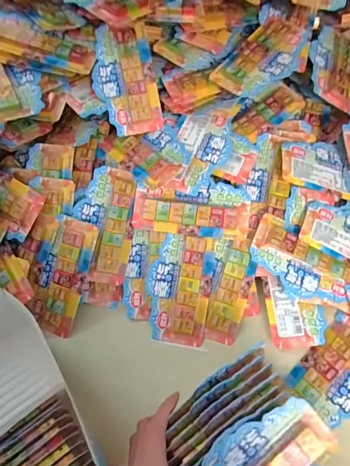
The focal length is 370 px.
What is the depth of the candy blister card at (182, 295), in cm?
45.5
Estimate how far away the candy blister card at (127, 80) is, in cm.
47.4
